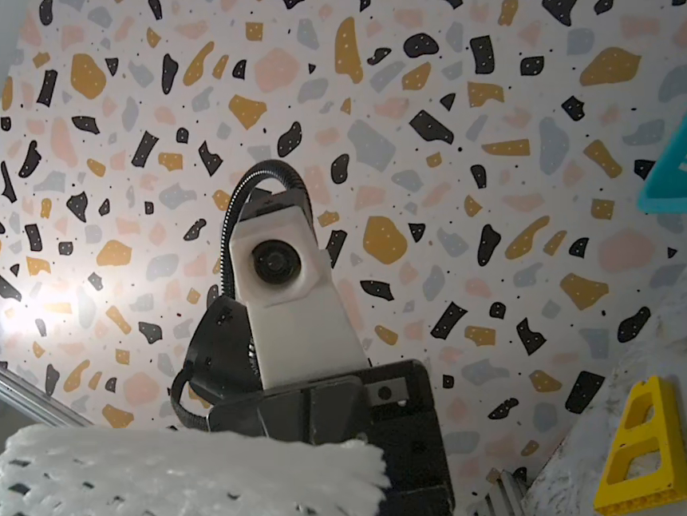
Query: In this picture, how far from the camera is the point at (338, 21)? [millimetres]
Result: around 738 millimetres
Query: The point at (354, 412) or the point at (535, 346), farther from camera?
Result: the point at (535, 346)
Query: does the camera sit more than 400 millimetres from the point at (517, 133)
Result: yes
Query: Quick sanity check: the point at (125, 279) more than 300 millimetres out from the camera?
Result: yes
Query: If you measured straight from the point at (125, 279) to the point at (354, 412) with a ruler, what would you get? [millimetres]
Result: around 687 millimetres
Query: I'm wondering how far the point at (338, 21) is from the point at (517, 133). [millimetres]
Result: around 266 millimetres
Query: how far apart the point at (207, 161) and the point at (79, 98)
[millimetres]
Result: around 222 millimetres
